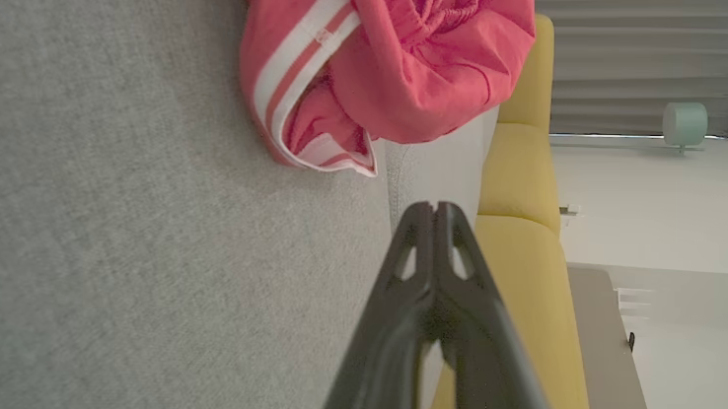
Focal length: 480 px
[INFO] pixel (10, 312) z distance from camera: 0.13 metres
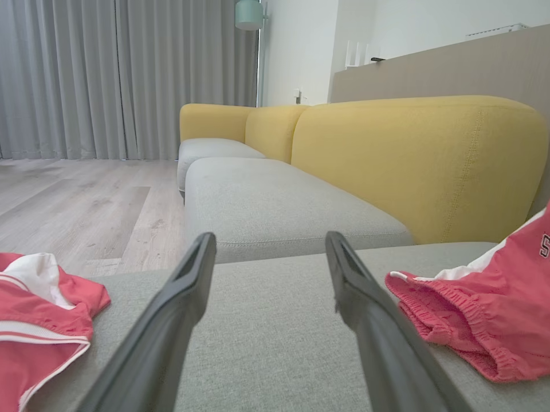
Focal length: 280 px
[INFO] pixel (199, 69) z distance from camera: 3.28 metres
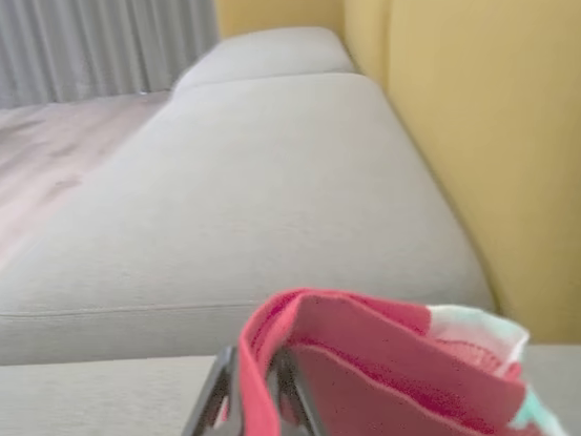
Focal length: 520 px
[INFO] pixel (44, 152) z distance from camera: 2.42 metres
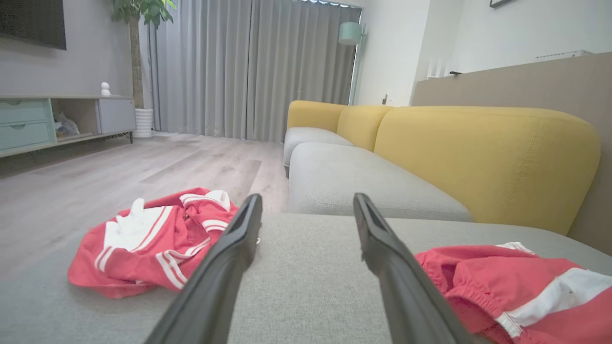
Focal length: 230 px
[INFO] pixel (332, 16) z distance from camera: 3.31 metres
